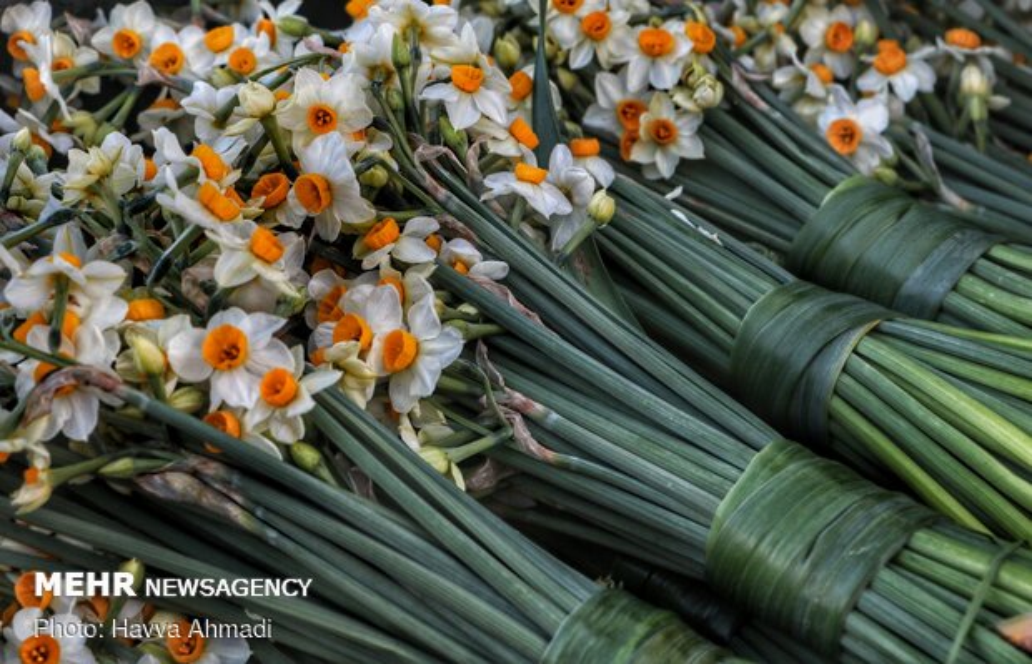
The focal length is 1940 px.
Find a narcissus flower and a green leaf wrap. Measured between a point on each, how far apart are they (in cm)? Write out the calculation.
Narcissus flower: at (230, 355), depth ~ 64.0 cm
Green leaf wrap: at (806, 541), depth ~ 65.5 cm
Offset across the image ~ 20.3 cm
Depth offset = 65.5 - 64.0 = 1.5 cm
Total distance = sqrt(offset across the image**2 + depth offset**2) = sqrt(20.3**2 + 1.5**2) = 20.4 cm
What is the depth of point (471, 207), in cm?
72.0
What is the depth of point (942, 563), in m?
0.649
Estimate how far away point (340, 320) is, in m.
0.679
